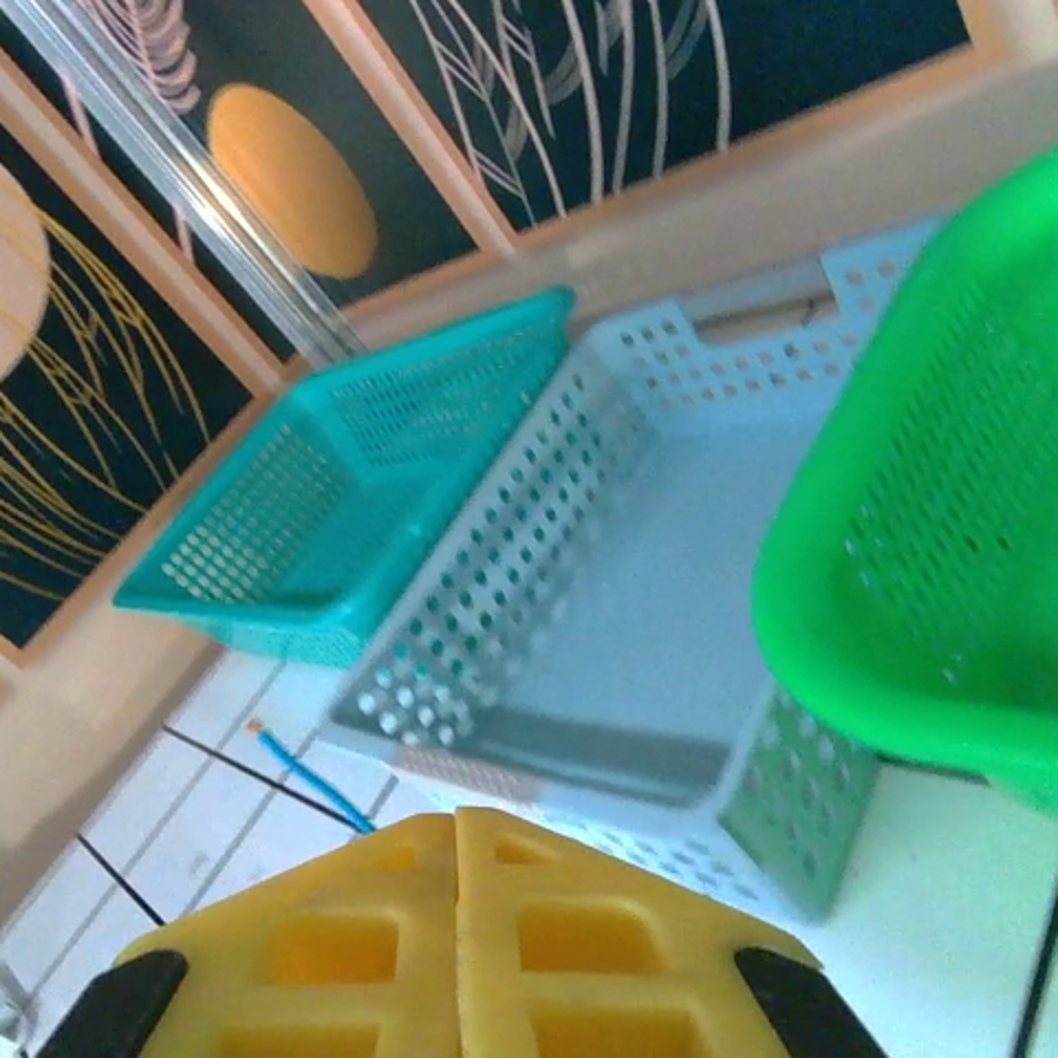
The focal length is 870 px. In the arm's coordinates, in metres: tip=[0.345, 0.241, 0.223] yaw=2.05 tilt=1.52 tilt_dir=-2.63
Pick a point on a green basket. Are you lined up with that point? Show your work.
Green basket: pixel (946, 585)
Where the gripper would land if it went straight down: below the picture
Error right in the picture: about 0.087 m
Error up in the picture: about 0.181 m
Picture right, in the arm's axes = (cos(yaw), sin(yaw)) = (cos(2.05), sin(2.05)) = (-0.461, 0.887)
Picture up, in the arm's axes = (-sin(yaw), cos(yaw)) = (-0.887, -0.461)
Move = error right * picture right + error up * picture up = 0.087 * (-0.461, 0.887) + 0.181 * (-0.887, -0.461) = (-0.201, -0.006) m
Target = tip + move = (0.345, 0.241) + (-0.201, -0.006) = (0.144, 0.235) m
Distance to move = sqrt((-0.201)^2 + (-0.006)^2) = 0.201 m
Lined up (within 0.02 m)? 0.201 >= 0.02, so no
